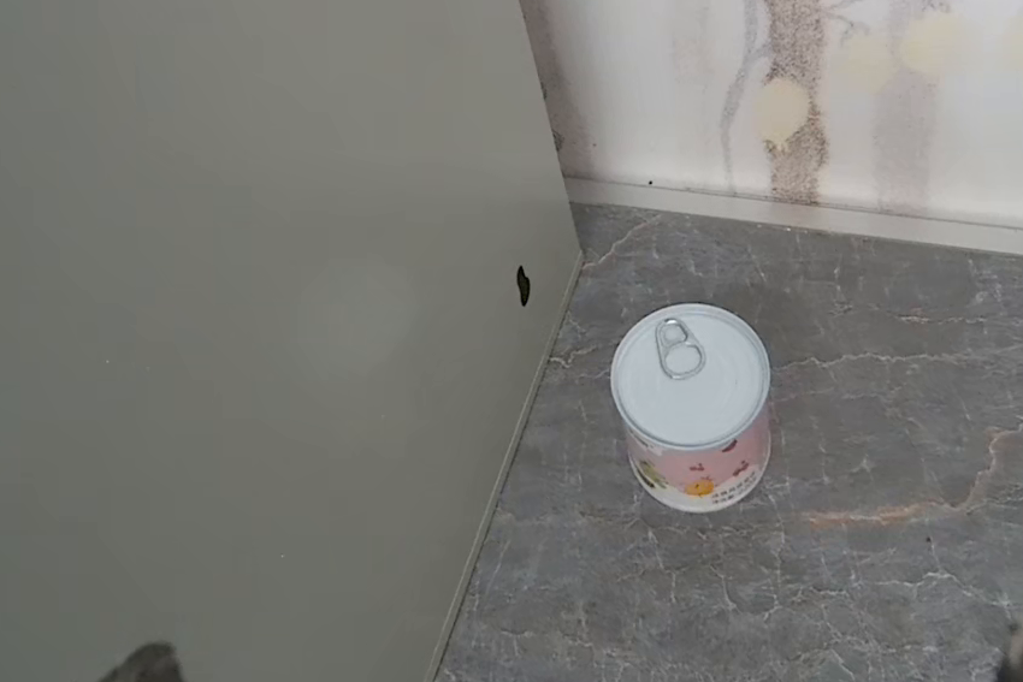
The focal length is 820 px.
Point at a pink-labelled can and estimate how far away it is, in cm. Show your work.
Position in the image: (693, 410)
Opposite edges: (615, 408), (768, 408)
Apparent size = 768 − 615 = 153 px
Actual size ≈ 7.0 cm
Depth = focal length × actual size / apparent size = 820 × 7.0 / 153 = 37.5 cm
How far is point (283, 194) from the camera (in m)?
0.246
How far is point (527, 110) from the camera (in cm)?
42.4
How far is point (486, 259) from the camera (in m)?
0.392
